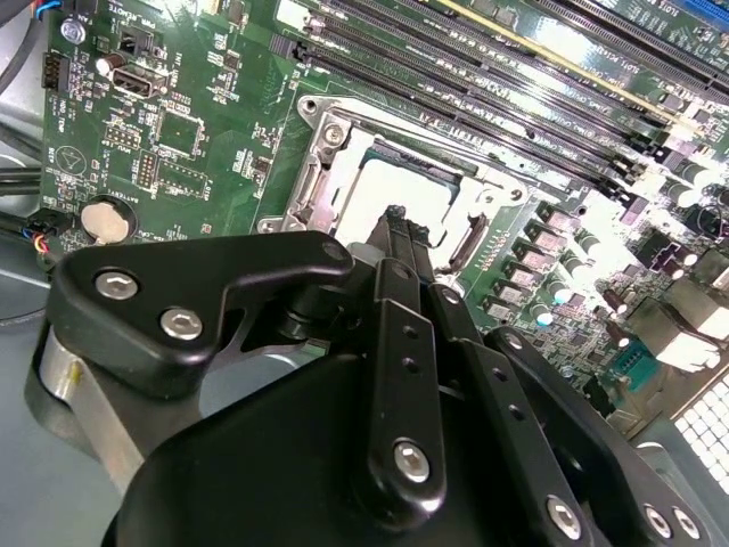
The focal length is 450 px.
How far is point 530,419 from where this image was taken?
0.271 ft

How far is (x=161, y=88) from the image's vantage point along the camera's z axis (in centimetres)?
17.1

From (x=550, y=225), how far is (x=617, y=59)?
0.067 m

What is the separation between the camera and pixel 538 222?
0.202 metres

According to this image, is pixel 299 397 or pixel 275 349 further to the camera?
pixel 275 349

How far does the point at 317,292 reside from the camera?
0.345 feet

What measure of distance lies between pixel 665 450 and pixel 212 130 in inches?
9.91

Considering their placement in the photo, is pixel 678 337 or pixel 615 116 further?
pixel 678 337

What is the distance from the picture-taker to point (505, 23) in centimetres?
16.0

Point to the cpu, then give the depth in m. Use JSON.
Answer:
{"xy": [412, 186], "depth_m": 0.185}

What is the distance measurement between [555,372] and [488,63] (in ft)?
0.377

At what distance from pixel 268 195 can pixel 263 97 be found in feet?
0.132

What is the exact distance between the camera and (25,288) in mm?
203

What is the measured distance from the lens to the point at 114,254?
7.7 cm

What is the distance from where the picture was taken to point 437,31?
16.0cm

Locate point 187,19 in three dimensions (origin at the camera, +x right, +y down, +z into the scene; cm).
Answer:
(-6.3, -9.0, 16.0)

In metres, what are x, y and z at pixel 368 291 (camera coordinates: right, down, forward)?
(0.001, 0.005, 0.111)

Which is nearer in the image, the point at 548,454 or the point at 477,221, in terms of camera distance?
the point at 548,454
